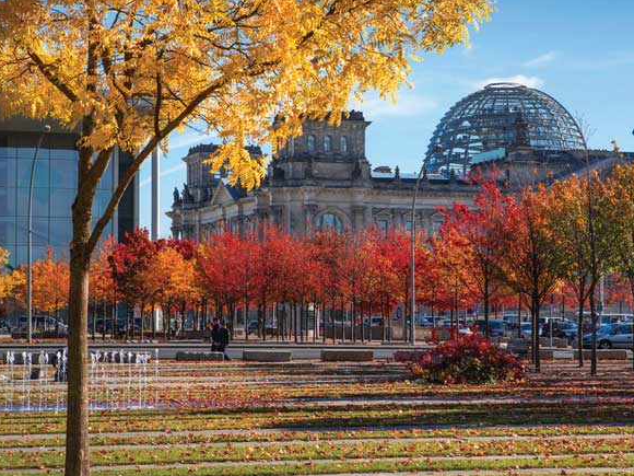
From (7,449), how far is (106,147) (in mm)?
6672

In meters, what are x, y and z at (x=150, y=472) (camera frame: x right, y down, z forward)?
(-2.11, 2.96, 14.59)

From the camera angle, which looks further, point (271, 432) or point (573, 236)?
point (573, 236)

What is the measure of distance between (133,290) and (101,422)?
166 feet

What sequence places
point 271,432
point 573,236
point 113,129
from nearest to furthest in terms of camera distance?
1. point 113,129
2. point 271,432
3. point 573,236

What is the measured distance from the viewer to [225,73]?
471 inches

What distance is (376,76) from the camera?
502 inches

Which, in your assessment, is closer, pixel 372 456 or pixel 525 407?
pixel 372 456

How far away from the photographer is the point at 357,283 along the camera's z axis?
7921 cm

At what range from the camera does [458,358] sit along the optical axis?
3247 centimetres

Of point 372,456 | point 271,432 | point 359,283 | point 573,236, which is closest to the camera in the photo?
point 372,456

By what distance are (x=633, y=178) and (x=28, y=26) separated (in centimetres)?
3435

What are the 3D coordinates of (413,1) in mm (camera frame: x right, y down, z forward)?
(1050, -2564, 12507)

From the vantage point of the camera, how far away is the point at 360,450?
1678 cm

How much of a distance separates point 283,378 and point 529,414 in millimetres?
12616

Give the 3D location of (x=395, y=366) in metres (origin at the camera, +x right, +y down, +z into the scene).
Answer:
(2.80, 4.58, 41.28)

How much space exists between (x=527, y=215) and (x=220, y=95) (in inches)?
1148

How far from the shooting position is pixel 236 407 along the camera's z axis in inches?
936

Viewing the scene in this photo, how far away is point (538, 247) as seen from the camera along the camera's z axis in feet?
131

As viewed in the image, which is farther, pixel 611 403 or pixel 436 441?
pixel 611 403

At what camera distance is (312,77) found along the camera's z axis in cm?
1253

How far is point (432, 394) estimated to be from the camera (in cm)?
2801

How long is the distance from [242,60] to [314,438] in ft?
26.3
